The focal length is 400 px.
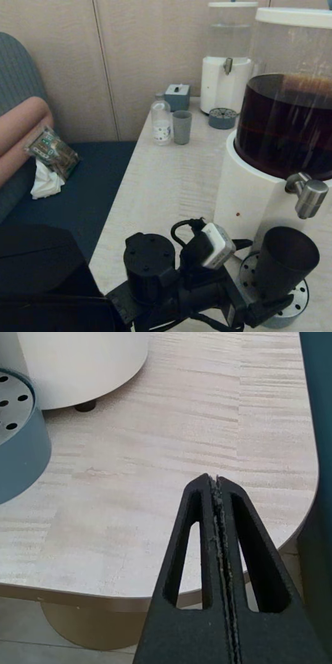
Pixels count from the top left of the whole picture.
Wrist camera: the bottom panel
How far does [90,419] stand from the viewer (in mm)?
374

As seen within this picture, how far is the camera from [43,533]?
0.290 metres

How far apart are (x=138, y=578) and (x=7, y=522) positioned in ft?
0.360

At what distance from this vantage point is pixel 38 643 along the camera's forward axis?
1.009 metres

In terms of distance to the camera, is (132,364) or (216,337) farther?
(216,337)

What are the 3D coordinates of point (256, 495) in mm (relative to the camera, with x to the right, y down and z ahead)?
(71, -2, 315)

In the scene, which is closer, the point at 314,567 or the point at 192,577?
the point at 192,577

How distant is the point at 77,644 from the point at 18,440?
83.2 cm

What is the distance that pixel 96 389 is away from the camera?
362 millimetres

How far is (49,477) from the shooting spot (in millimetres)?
326

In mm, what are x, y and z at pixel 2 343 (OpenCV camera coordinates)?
(-128, -122, 317)

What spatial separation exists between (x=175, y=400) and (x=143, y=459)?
3.44 inches

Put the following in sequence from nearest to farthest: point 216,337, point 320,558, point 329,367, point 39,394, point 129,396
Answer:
point 39,394, point 129,396, point 216,337, point 320,558, point 329,367

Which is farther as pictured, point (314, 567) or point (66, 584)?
point (314, 567)

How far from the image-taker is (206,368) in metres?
0.430

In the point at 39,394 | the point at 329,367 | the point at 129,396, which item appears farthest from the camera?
the point at 329,367

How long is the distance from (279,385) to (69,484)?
239mm

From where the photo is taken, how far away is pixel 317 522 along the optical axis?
732 mm

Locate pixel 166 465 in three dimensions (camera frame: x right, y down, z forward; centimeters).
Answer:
(0.1, -2.7, 33.4)

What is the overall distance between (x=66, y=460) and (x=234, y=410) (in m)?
0.165

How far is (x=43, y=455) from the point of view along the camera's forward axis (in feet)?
1.064

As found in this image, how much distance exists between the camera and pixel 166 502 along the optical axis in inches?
12.13

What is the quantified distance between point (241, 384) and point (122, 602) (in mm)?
262
